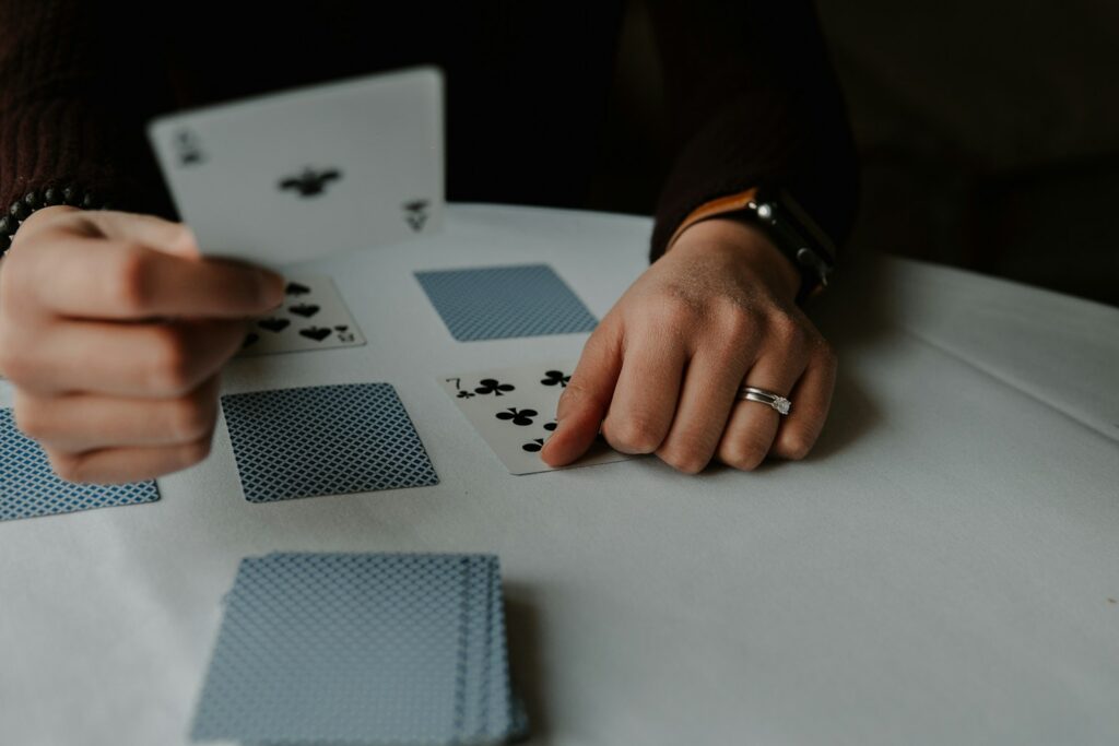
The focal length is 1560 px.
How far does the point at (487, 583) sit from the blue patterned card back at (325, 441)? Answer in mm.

roughly 96 mm

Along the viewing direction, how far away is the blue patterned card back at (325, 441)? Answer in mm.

roughly 489 mm

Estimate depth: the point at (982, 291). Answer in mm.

roughly 637 mm

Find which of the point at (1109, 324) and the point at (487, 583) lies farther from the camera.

the point at (1109, 324)

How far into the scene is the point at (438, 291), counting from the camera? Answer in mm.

roughly 604 mm

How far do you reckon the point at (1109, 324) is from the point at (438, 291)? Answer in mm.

roughly 263 mm

